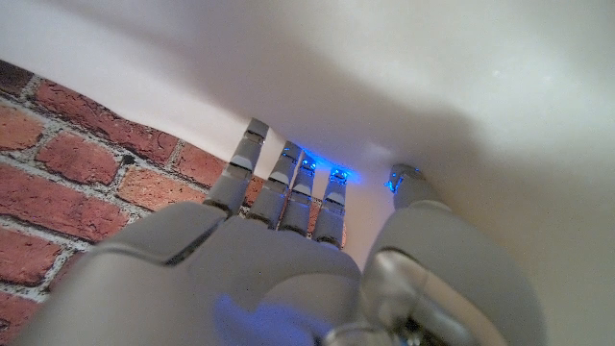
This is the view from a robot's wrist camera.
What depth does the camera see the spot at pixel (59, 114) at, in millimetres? Roughly 333 millimetres
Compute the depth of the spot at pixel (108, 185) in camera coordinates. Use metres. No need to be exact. Roughly 0.34 metres
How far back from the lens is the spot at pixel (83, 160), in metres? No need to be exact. Roughly 0.34 metres
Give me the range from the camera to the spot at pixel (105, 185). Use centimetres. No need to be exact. Roughly 34 centimetres
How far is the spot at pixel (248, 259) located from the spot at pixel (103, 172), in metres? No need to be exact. Roughly 0.42 metres
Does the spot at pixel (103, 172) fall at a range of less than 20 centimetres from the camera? No
